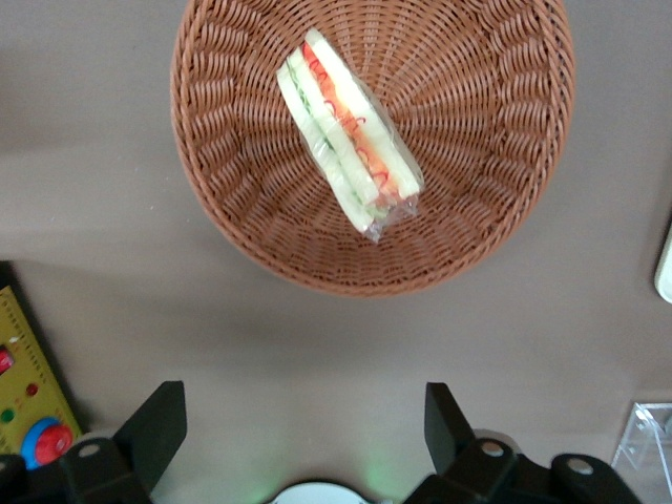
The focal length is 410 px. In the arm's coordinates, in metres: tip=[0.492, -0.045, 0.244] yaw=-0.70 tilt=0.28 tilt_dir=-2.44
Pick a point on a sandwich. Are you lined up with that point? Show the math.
Sandwich: at (345, 142)
Where the gripper would land: (335, 206)
Offset right in the picture ≈ 0.011 m
Offset up in the picture ≈ 0.072 m
Picture right, in the arm's axes = (cos(yaw), sin(yaw)) = (cos(-0.70), sin(-0.70)) = (0.765, -0.644)
Picture up, in the arm's axes = (-sin(yaw), cos(yaw)) = (0.644, 0.765)
Move = offset right × picture right + offset up × picture up = 0.011 × (0.765, -0.644) + 0.072 × (0.644, 0.765) = (0.055, 0.048) m
New position = tip + move = (0.492, -0.045) + (0.055, 0.048) = (0.547, 0.003) m
Length of the move = √(0.055² + 0.048²) = 0.073 m
Lined up (within 0.02 m)? 0.073 ≥ 0.02, so no
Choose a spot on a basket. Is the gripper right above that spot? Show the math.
Basket: at (253, 211)
Where the gripper would land: (335, 206)
Offset right in the picture ≈ -0.072 m
Offset up in the picture ≈ 0.001 m
Picture right, in the arm's axes = (cos(yaw), sin(yaw)) = (cos(-0.70), sin(-0.70)) = (0.765, -0.644)
Picture up, in the arm's axes = (-sin(yaw), cos(yaw)) = (0.644, 0.765)
Move = offset right × picture right + offset up × picture up = -0.072 × (0.765, -0.644) + 0.001 × (0.644, 0.765) = (-0.054, 0.047) m
New position = tip + move = (0.492, -0.045) + (-0.054, 0.047) = (0.438, 0.002) m
Length of the move = √((-0.054)² + 0.047²) = 0.072 m
Lined up (within 0.02 m)? 0.072 ≥ 0.02, so no
